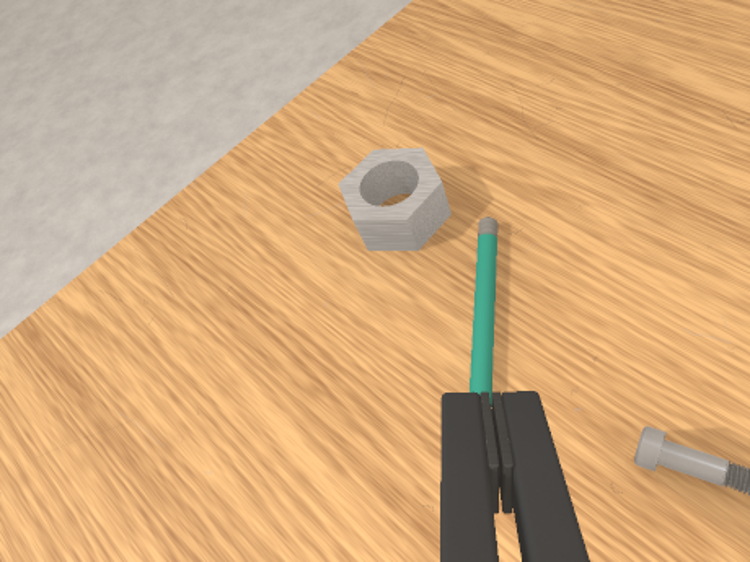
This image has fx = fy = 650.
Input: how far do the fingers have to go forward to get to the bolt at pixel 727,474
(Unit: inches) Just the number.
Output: 0.6
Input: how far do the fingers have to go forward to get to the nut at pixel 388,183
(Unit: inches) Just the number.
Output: 5.3
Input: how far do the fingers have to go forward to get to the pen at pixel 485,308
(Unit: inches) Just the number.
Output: 3.0
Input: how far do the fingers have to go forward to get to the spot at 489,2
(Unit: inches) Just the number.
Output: 9.3
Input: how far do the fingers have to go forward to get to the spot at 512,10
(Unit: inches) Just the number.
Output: 8.9
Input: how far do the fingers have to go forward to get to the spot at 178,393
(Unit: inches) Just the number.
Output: 3.2
